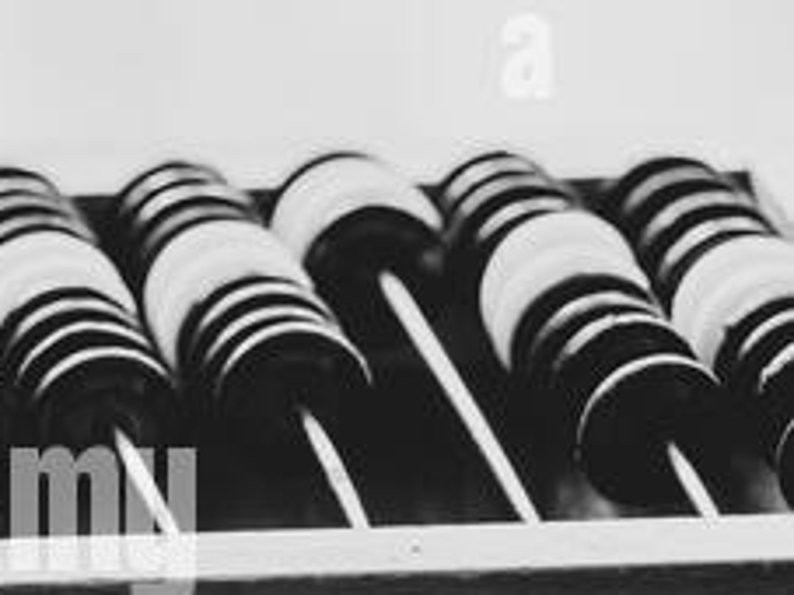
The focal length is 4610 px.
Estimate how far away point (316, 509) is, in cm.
65.2
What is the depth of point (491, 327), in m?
0.667
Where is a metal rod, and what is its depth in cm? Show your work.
Location: (459, 397)
Edge pixels: (383, 274), (533, 523)
Size in the image = sqrt((533 - 383)**2 + (523 - 274)**2) = 291 px
Physical size ~ 4.2 cm
Distance = focal length * physical size / size in the image = 4610 * 4.2 / 291 = 66.5 cm
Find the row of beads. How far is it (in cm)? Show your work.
Location: (578, 323)
Edge pixels: (470, 162), (676, 488)
Size in the image = sqrt((676 - 470)**2 + (488 - 162)**2) = 386 px
Physical size ~ 5.4 cm
Distance = focal length * physical size / size in the image = 4610 * 5.4 / 386 = 64.5 cm
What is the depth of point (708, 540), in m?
0.573
